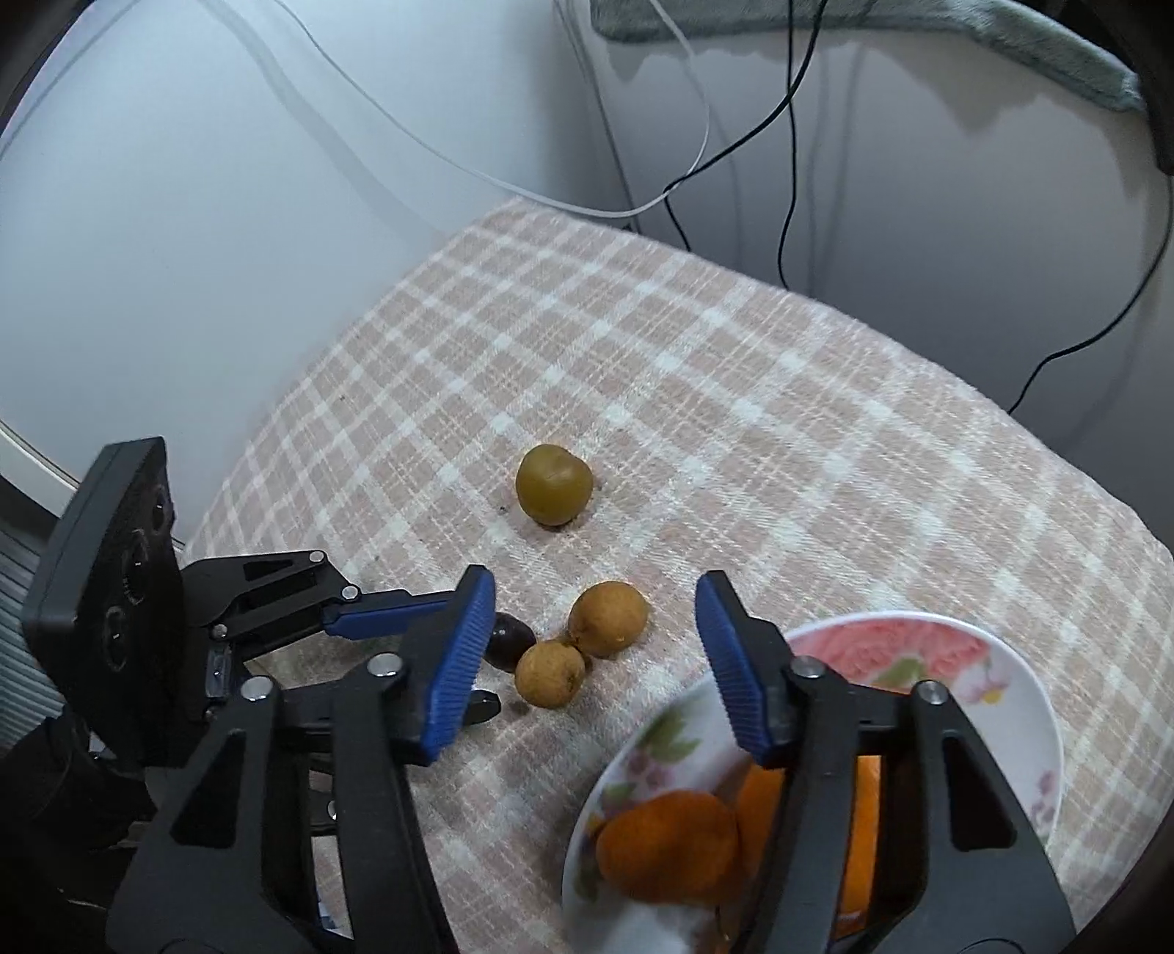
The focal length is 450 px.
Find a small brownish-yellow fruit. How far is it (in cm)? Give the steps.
Position in the image: (609, 617)
Edge pixels: (582, 593), (632, 643)
Apparent span = sqrt((632 - 582)**2 + (643 - 593)**2) = 71 px
True span ~ 2.5 cm
Depth = focal length * true span / apparent span = 450 * 2.5 / 71 = 15.8 cm
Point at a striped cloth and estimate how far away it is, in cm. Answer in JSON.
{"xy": [752, 432], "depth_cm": 19.1}
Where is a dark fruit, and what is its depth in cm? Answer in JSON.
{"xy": [511, 637], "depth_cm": 16.2}
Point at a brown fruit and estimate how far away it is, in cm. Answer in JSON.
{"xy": [552, 671], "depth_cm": 14.8}
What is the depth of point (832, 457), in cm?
17.5
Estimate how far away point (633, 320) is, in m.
0.24
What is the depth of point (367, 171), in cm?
27.6
